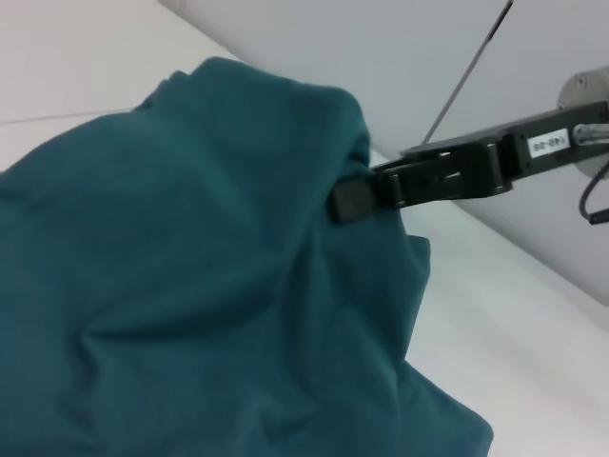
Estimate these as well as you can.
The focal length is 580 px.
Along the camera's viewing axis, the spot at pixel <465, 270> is 552 millimeters out.
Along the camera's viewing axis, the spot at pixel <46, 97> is 453 millimeters out.
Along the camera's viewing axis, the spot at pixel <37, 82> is 467 millimeters out.
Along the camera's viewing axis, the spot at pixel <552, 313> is 562 millimeters out.
